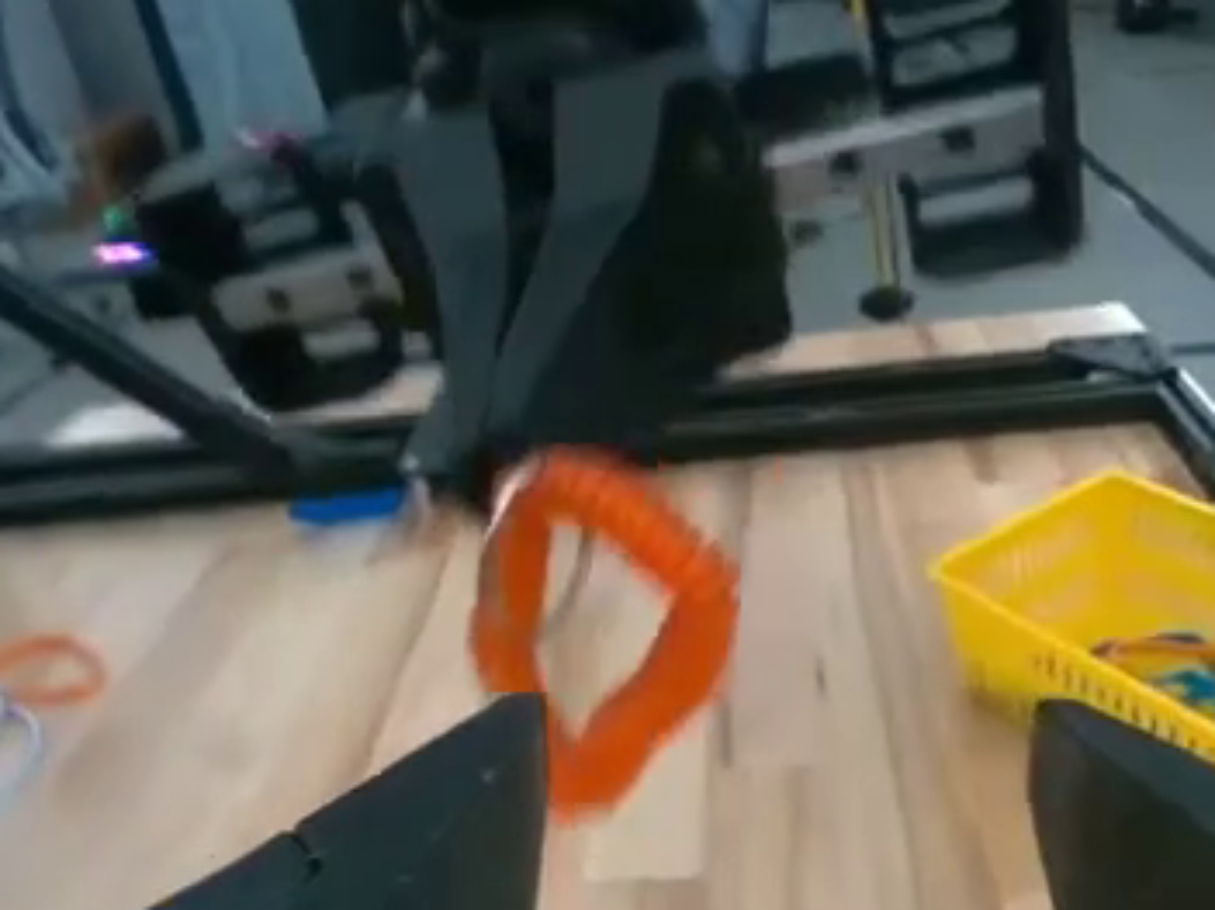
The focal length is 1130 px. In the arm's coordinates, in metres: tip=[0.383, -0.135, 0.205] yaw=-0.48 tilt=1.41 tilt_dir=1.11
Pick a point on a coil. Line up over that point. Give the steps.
Coil: at (600, 624)
Where the gripper would land: below the image
Error right in the image ≈ -0.080 m
Error up in the image ≈ 0.346 m
Image right, in the arm's axes = (cos(yaw), sin(yaw)) = (cos(-0.48), sin(-0.48)) = (0.887, -0.462)
Image up, in the arm's axes = (-sin(yaw), cos(yaw)) = (0.462, 0.887)
Move = error right × image right + error up × image up = -0.080 × (0.887, -0.462) + 0.346 × (0.462, 0.887) = (0.089, 0.344) m
Goal = tip + move = (0.383, -0.135) + (0.089, 0.344) = (0.472, 0.209) m
Distance to move = √(0.089² + 0.344²) = 0.355 m
Lined up already (within 0.02 m)? 0.355 ≥ 0.02, so no
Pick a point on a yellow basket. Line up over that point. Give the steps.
Yellow basket: at (1199, 614)
Where the gripper would land: below the image
Error right in the image ≈ 0.171 m
Error up in the image ≈ 0.295 m
Image right, in the arm's axes = (cos(yaw), sin(yaw)) = (cos(-0.48), sin(-0.48)) = (0.887, -0.462)
Image up, in the arm's axes = (-sin(yaw), cos(yaw)) = (0.462, 0.887)
Move = error right × image right + error up × image up = 0.171 × (0.887, -0.462) + 0.295 × (0.462, 0.887) = (0.288, 0.183) m
Goal = tip + move = (0.383, -0.135) + (0.288, 0.183) = (0.671, 0.048) m
Distance to move = √(0.288² + 0.183²) = 0.341 m
Lined up already (within 0.02 m)? 0.341 ≥ 0.02, so no
